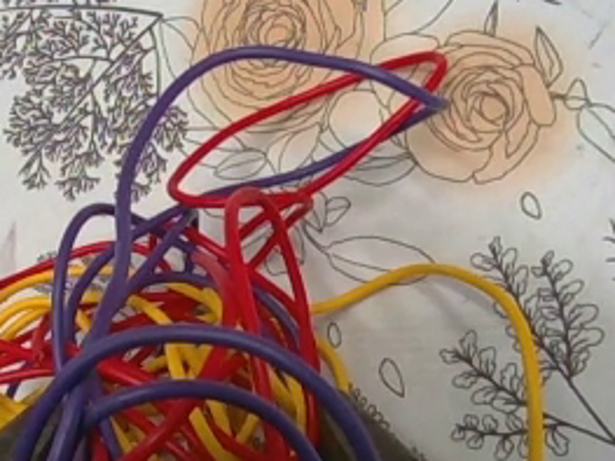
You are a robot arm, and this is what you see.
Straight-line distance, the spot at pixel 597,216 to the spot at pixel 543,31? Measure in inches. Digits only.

1.3

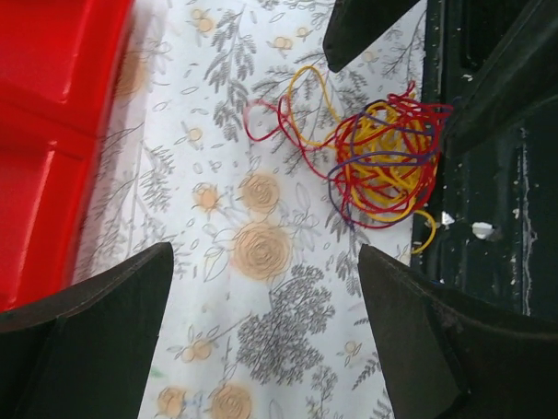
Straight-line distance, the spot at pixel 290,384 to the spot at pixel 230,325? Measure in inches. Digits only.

2.2

